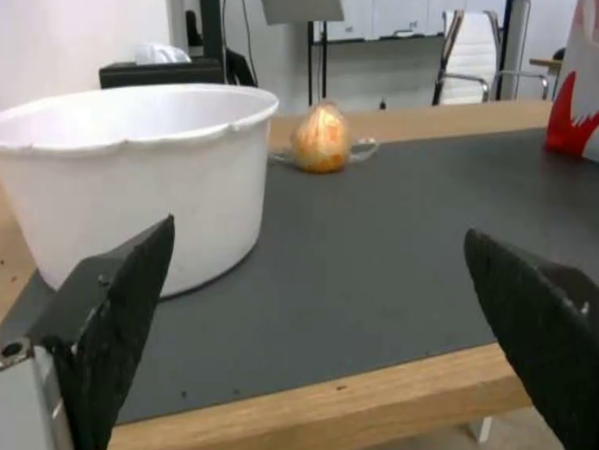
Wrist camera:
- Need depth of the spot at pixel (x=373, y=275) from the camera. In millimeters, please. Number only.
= 293
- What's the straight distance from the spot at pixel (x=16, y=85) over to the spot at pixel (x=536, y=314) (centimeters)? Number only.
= 87.0
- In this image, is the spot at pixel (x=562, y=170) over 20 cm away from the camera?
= Yes.
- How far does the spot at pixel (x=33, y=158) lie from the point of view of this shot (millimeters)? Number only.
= 213
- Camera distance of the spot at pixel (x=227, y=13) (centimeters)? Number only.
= 278.3
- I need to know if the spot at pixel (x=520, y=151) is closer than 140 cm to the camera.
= Yes.
